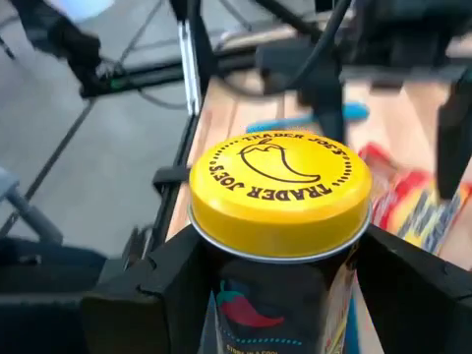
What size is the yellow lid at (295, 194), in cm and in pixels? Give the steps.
Actual size ~ 4.2 cm
Opposite edges: (192, 194), (368, 194)
Size in pixels = 368 - 192 = 176 px
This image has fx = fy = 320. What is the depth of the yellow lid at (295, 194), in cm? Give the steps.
Distance from the camera = focal length * actual size / size in pixels = 320 * 4.2 / 176 = 7.6 cm
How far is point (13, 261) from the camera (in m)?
0.77
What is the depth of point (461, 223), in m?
0.31
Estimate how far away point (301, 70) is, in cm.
18.8
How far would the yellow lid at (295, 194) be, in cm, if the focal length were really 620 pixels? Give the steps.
Distance from the camera = focal length * actual size / size in pixels = 620 * 4.2 / 176 = 14.8 cm
